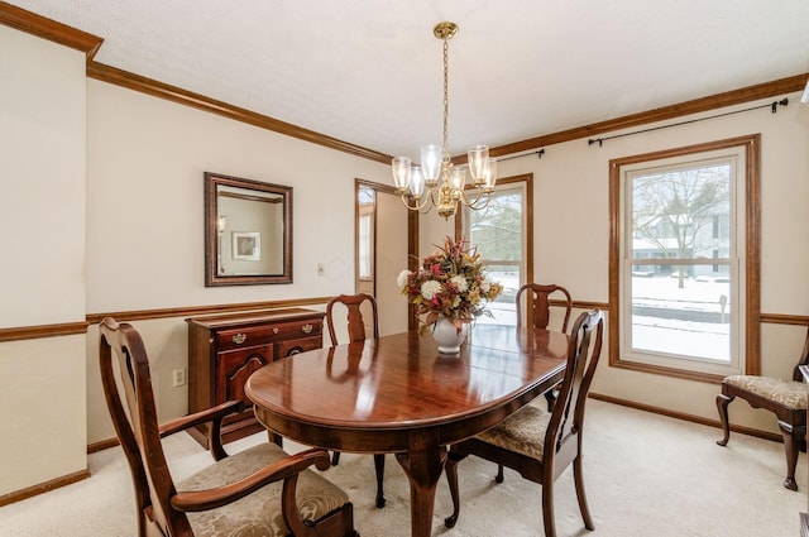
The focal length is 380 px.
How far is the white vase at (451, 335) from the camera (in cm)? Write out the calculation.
Edge pixels: (445, 317), (445, 354)
Physical span ≈ 19.5 cm
Apparent span = 354 − 317 = 37 px
Depth = focal length × physical span ÷ apparent span = 380 × 19.5 ÷ 37 = 200.3 cm
